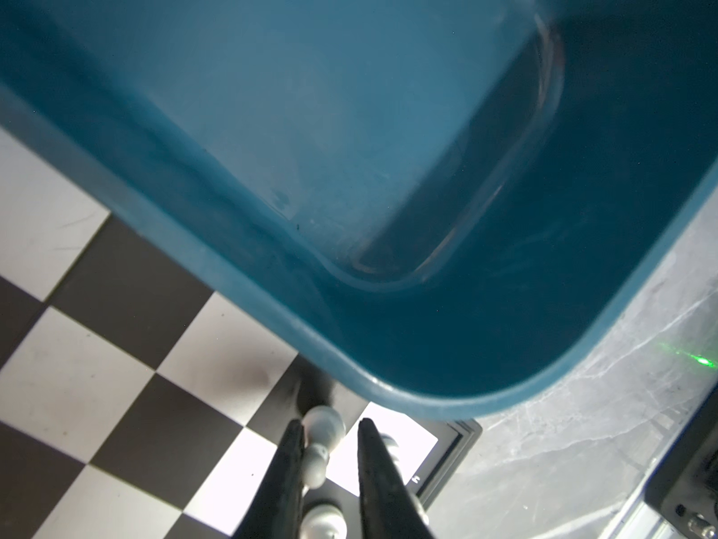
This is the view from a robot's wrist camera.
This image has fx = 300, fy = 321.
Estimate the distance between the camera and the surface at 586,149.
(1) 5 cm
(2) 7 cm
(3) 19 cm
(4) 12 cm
4
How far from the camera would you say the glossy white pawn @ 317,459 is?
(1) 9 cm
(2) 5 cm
1
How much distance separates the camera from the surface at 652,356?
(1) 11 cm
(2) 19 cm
2
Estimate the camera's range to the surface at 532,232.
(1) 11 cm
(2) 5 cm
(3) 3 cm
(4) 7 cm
1
